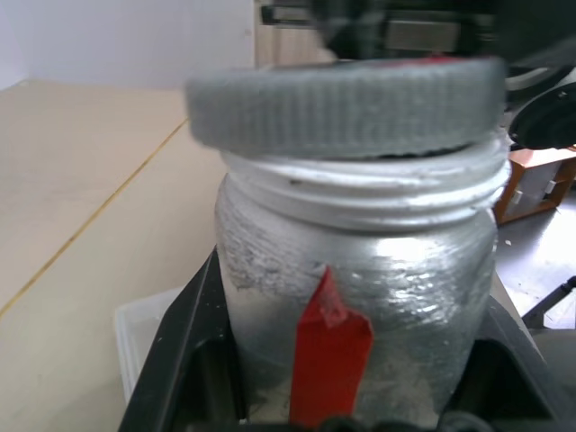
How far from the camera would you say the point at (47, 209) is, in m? Looks like 0.337 m.
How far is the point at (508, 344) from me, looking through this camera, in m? 0.060 m from the camera.
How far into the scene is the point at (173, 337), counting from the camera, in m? Close to 0.061 m.
